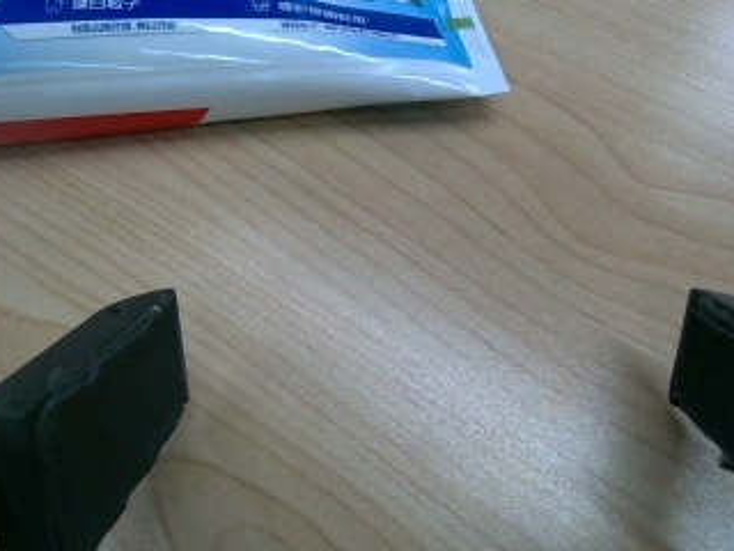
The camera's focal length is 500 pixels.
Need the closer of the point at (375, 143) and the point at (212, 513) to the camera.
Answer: The point at (212, 513)
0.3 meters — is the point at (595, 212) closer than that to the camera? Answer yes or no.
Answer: Yes
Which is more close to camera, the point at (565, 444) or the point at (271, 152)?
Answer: The point at (565, 444)
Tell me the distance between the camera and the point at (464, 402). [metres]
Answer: About 0.101 meters
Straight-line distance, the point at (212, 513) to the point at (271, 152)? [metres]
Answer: About 0.088 meters
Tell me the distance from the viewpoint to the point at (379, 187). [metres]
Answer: About 0.128 meters
